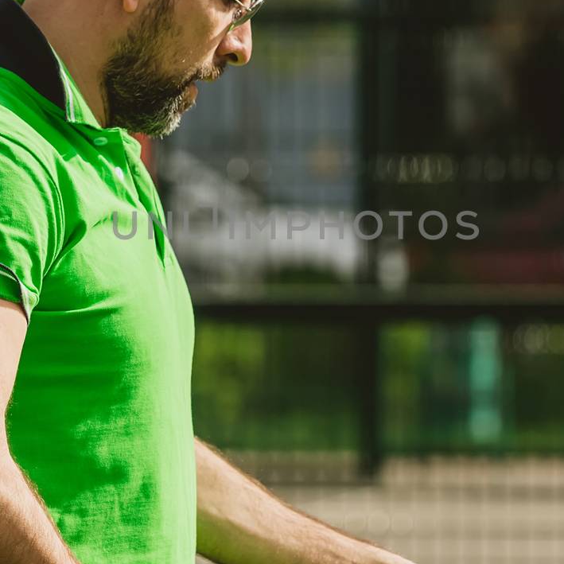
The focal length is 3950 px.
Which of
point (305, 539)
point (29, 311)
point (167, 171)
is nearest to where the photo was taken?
point (29, 311)

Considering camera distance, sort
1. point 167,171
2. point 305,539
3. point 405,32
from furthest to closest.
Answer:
point 405,32
point 167,171
point 305,539

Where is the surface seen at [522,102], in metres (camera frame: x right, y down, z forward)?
(1.14, -0.85, 18.72)

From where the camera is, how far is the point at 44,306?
4.85 m

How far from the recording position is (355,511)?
18.2 metres

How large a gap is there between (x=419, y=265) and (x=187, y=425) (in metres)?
16.9

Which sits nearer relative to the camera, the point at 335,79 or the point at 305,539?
the point at 305,539

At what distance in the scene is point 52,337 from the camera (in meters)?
4.86

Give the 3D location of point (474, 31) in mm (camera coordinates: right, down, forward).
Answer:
(877, -1142, 17982)

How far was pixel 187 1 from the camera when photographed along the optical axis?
5.19 m

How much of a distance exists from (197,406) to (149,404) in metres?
15.7

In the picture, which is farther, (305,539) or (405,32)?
(405,32)

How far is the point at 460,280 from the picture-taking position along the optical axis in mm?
22781

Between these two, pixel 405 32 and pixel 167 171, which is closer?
pixel 167 171

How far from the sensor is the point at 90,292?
194 inches

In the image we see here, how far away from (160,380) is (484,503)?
498 inches

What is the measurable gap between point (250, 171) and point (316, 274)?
4209 millimetres

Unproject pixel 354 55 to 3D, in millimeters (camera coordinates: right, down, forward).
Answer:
(346, -1083, 18860)

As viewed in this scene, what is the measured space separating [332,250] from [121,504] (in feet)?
49.5

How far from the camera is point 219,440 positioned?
1958cm

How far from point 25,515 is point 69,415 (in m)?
0.43

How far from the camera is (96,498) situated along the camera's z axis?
4943 mm

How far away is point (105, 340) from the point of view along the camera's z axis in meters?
4.95
